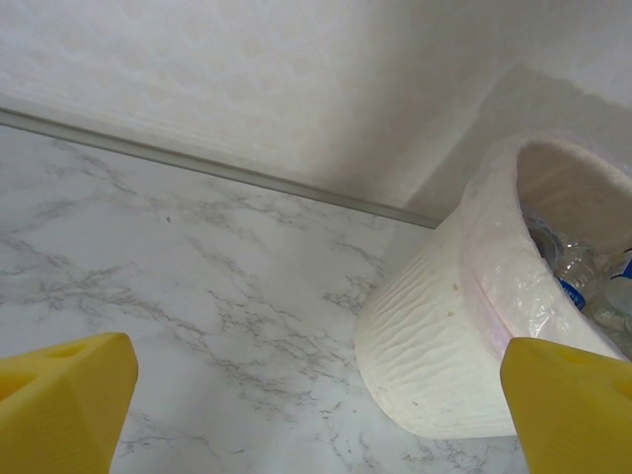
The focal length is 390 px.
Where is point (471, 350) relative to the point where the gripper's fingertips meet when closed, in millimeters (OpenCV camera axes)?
(131, 67, 228)

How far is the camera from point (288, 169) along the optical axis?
2.029ft

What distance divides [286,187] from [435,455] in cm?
42.6

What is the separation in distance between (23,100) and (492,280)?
591 millimetres

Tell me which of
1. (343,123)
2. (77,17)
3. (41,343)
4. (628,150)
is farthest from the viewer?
(628,150)

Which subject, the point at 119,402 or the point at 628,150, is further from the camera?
the point at 628,150

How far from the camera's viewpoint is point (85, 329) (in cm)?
39.8

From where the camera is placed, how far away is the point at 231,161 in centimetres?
59.5

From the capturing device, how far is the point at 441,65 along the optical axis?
1.536 ft

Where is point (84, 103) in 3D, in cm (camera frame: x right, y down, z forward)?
(-30.3, -17.4, 50.3)

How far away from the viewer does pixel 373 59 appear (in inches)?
18.09

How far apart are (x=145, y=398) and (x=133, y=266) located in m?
0.150

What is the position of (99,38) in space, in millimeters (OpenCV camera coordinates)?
(-243, -222, 430)

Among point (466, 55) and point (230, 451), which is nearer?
point (230, 451)

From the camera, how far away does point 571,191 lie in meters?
0.433

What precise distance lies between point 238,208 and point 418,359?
1.041 ft

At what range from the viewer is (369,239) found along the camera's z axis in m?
0.626

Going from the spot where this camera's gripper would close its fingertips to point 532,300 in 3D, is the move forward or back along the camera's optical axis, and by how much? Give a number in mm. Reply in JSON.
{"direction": "forward", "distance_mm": 163}

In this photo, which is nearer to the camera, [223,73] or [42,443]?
[42,443]

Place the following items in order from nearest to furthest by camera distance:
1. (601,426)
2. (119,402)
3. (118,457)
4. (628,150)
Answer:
(601,426)
(119,402)
(118,457)
(628,150)

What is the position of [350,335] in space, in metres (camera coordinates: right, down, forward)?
(0.047, 0.134, 0.517)

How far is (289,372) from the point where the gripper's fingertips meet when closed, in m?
0.389

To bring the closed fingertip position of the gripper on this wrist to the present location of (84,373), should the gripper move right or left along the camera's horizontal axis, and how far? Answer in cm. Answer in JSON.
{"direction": "left", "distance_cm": 4.6}

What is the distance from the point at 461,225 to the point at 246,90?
316mm

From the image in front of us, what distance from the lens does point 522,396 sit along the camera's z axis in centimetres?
8.7

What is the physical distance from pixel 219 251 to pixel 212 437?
0.221m

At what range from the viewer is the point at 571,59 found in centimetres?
46.5
